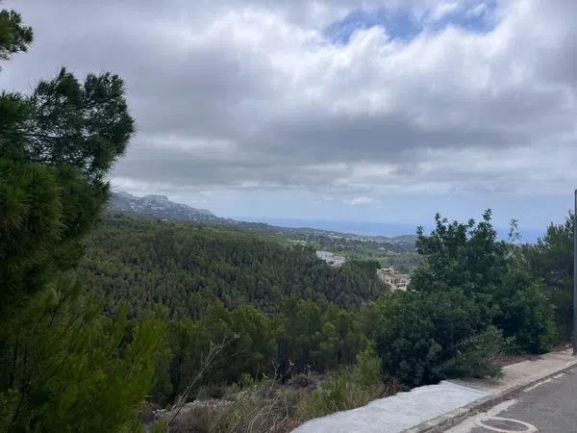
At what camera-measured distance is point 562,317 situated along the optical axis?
14398mm

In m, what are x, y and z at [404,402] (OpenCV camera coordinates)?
(1.42, 2.27, 6.37)

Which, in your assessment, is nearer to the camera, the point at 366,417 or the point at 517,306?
the point at 366,417

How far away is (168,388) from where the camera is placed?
11.1 m

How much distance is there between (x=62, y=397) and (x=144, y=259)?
6251 cm

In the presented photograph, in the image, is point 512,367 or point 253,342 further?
point 253,342

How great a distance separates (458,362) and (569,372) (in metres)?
2.43

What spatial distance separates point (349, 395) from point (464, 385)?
1913 millimetres

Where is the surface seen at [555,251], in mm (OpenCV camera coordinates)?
(7622, 1002, 14898)

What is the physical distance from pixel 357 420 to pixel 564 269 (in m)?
11.9

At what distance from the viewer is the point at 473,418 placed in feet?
19.8

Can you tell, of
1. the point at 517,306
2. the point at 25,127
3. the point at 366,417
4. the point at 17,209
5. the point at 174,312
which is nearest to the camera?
the point at 17,209

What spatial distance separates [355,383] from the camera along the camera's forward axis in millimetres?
7812

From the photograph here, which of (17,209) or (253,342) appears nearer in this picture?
(17,209)

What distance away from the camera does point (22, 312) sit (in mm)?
2977

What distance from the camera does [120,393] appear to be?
2.99 metres

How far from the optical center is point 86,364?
127 inches

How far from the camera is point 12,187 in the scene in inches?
87.1

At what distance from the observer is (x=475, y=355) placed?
25.7 ft

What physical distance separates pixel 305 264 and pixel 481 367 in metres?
68.9

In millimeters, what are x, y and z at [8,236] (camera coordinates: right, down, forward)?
(-1282, 90, 2385)

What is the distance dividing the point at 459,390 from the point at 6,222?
6.45 m

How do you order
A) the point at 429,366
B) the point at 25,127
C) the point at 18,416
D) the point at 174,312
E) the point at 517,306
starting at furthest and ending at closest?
the point at 174,312 > the point at 517,306 > the point at 429,366 > the point at 25,127 > the point at 18,416
